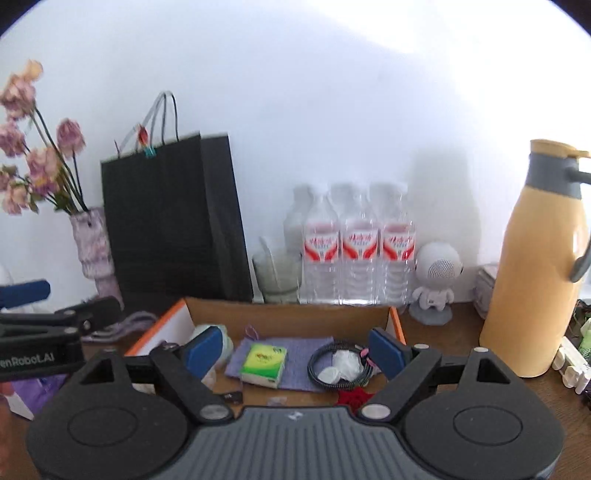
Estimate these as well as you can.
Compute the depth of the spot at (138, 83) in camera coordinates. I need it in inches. about 16.4 inches
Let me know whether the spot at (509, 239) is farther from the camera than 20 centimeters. yep
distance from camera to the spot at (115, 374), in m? about 0.064 meters
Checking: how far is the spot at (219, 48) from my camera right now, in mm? about 375 millimeters
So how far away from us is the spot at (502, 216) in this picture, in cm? about 40.6 centimeters
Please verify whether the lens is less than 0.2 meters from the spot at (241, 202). nope
